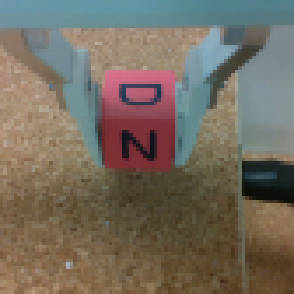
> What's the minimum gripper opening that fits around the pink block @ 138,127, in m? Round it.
roughly 0.03 meters
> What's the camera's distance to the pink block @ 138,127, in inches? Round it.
roughly 7 inches
